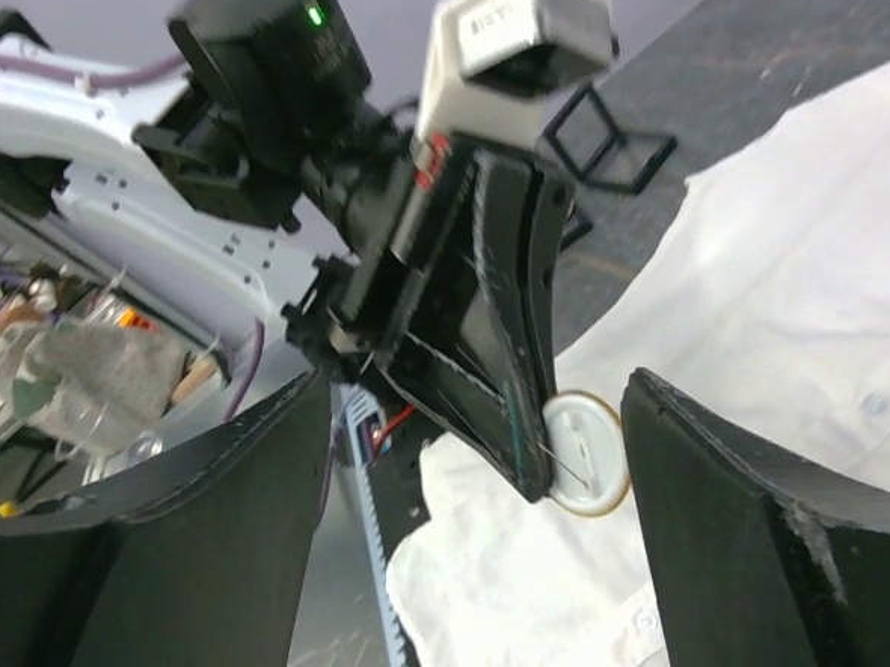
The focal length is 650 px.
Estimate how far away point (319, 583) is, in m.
0.531
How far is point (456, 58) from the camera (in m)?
0.224
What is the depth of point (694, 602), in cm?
9.9
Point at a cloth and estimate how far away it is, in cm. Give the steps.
Pixel: (83, 376)
Endpoints: (51, 435), (103, 323)
Span in pixels = sqrt((103 - 51)^2 + (435 - 323)^2) = 123 px
Physical span ≈ 15.5 cm
Depth = focal length * physical span / span in pixels = 650 * 15.5 / 123 = 81.9 cm
